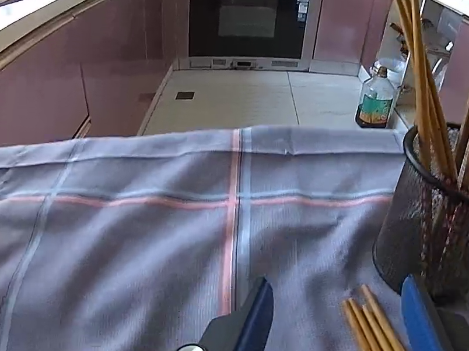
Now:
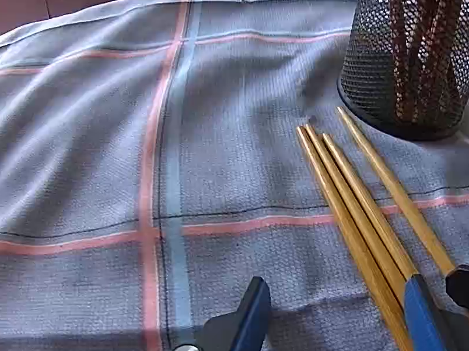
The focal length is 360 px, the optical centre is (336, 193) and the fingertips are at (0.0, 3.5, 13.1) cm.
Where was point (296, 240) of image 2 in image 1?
out of view
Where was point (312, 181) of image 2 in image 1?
[354, 347]
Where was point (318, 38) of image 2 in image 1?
[356, 201]
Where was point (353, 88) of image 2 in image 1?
[386, 264]
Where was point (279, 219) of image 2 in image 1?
out of view
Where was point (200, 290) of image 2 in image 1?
out of view
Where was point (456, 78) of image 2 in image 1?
out of view
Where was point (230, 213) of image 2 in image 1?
out of view
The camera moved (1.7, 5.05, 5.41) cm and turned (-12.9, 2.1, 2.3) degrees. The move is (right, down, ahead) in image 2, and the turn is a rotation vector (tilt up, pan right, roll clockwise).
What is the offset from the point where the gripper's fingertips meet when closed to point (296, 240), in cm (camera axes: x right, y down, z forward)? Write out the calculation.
In image 1: out of view, so can't triangulate
Depth ≈ 14.1 cm
Right of the camera = (x - centre x) * depth / focal length = (296 - 336) * 14.1 / 360 = -1.6 cm
Down from the camera = (y - centre y) * depth / focal length = (240 - 193) * 14.1 / 360 = 1.8 cm
From the fingertips = (right, down, depth) - fingertips = (-1.6, 1.8, 14.1) - (0.0, 3.5, 13.1) = (-1.6, -1.7, 1.0) cm
Would closing now pinch that exact spot? maybe
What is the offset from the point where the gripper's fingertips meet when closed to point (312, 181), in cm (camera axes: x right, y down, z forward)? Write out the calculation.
In image 1: (354, 347)
Lens distortion: too large to triangulate
Depth ≈ 16.1 cm
Right of the camera = (x - centre x) * depth / focal length = (312 - 336) * 16.1 / 360 = -1.1 cm
Down from the camera = (y - centre y) * depth / focal length = (181 - 193) * 16.1 / 360 = -0.5 cm
From the fingertips = (right, down, depth) - fingertips = (-1.1, -0.5, 16.1) - (0.0, 3.5, 13.1) = (-1.1, -4.0, 3.0) cm
Would closing now pinch that exact spot? no
